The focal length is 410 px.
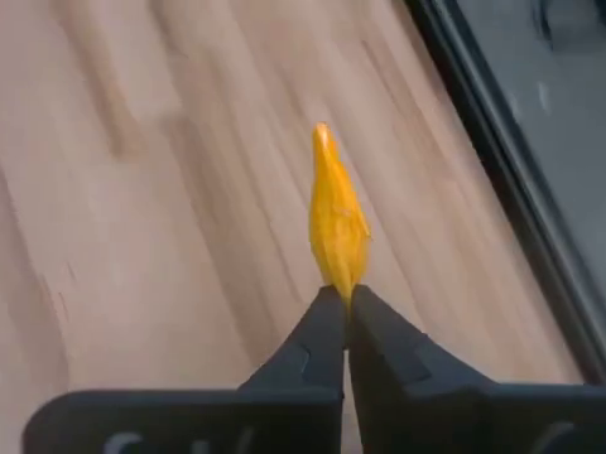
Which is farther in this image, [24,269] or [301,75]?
[301,75]

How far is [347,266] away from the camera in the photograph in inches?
4.17

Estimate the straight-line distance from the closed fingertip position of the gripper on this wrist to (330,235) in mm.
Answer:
18

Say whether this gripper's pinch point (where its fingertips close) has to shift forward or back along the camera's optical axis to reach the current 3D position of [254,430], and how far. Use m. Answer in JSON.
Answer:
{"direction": "back", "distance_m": 0.074}

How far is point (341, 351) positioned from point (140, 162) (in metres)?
0.28

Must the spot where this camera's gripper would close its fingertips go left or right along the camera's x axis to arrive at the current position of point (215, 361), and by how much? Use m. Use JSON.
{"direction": "left", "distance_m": 0.075}

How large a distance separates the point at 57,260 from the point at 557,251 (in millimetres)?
427

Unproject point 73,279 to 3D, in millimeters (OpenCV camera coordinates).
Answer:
(-157, 36, 281)

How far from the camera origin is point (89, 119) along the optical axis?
30.9 cm

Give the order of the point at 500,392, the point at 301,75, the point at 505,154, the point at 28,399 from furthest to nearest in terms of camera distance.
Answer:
the point at 505,154 → the point at 301,75 → the point at 28,399 → the point at 500,392

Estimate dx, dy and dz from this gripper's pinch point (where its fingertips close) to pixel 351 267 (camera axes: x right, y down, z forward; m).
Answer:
(0.001, -0.009, -0.003)

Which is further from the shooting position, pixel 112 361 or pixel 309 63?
pixel 309 63

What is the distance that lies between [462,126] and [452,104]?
2.6 cm

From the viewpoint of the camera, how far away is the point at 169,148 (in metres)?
0.32

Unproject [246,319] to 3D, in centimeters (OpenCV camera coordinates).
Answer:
(-4.2, 6.9, 30.6)

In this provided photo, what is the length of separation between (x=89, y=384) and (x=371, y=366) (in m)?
0.26

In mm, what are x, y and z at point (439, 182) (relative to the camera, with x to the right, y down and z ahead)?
(130, -42, 385)

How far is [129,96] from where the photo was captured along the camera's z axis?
1.056ft

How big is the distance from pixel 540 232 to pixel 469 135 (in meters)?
0.12

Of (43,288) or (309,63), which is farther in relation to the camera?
(309,63)

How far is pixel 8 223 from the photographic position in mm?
277

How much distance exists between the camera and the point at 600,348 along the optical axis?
14.98 inches

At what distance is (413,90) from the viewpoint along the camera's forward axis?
1.323 feet

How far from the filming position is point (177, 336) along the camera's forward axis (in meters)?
0.29

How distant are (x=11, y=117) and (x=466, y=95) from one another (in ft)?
1.29

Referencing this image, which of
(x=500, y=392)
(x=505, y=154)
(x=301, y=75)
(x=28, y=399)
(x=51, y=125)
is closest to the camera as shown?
(x=500, y=392)

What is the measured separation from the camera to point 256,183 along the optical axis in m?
0.33
